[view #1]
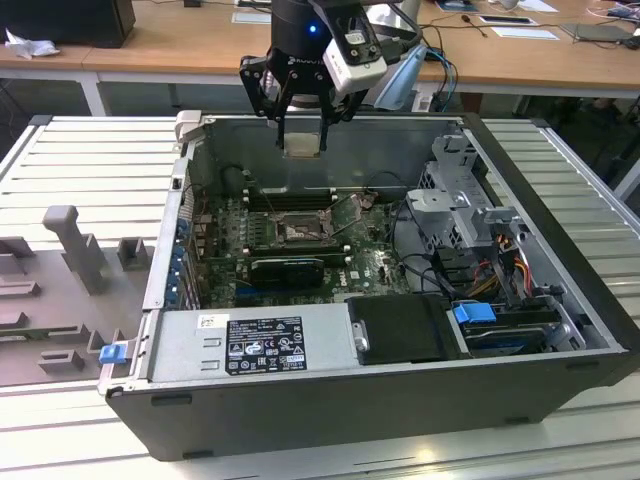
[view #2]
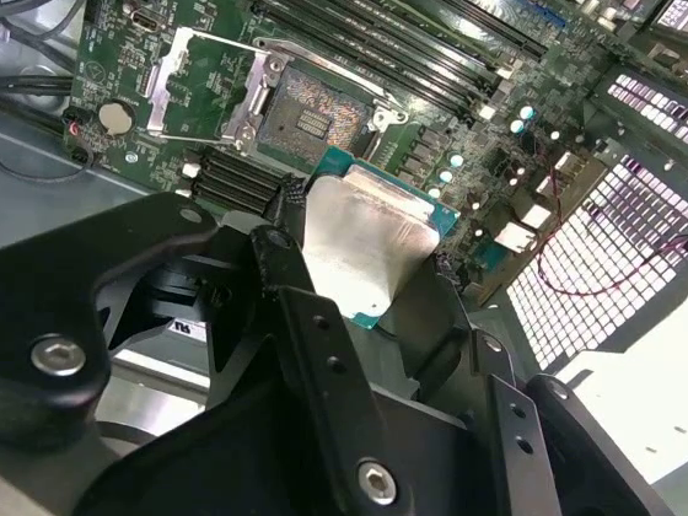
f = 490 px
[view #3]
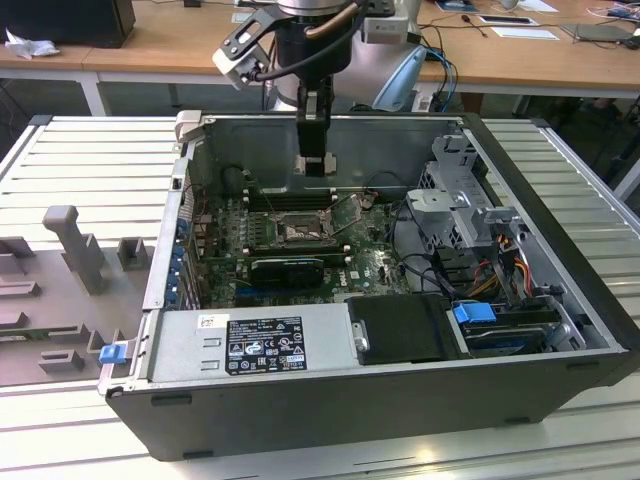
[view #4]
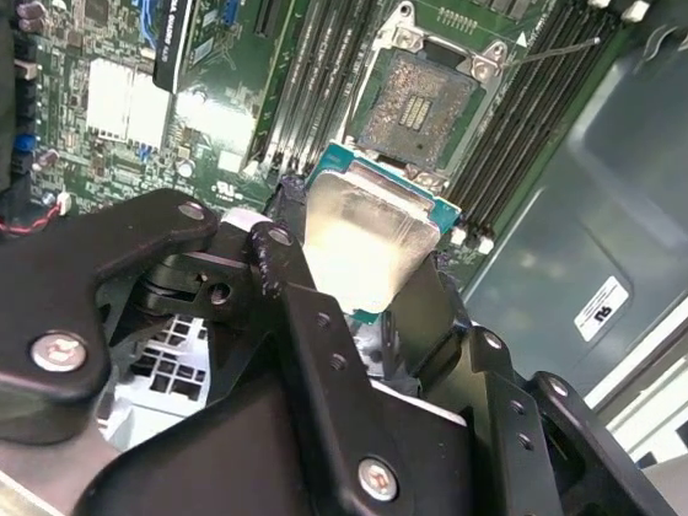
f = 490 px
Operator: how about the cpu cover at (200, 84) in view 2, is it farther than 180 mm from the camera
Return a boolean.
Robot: true
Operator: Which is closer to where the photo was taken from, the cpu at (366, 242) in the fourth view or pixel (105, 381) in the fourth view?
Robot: It looks like pixel (105, 381) in the fourth view is nearer.
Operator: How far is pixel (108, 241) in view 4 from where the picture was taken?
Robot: Maybe 81 mm.
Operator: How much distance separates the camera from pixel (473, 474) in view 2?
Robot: Around 80 mm.
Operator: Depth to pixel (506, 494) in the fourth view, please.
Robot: That's 71 mm.
